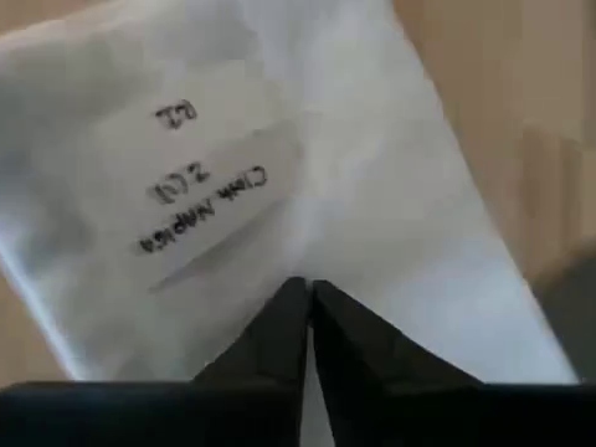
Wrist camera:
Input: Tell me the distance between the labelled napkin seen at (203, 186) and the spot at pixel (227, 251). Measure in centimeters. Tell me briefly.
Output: Somewhere around 1.8 centimeters.
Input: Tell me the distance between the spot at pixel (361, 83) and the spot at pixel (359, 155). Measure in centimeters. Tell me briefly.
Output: Somewhere around 2.3 centimeters.
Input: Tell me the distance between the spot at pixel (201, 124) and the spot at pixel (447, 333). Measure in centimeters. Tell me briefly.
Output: Somewhere around 9.9 centimeters.
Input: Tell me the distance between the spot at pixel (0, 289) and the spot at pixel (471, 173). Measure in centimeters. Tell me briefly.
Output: Somewhere around 14.4 centimeters.
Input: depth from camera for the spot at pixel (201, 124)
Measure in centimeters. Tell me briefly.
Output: I'd estimate 10.0 centimeters.
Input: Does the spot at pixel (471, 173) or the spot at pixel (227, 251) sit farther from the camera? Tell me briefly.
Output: The spot at pixel (471, 173), by depth.
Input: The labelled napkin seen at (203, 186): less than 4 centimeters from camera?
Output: Nope.
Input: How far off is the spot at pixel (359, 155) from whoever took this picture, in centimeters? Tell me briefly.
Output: Roughly 12.2 centimeters from the viewpoint.
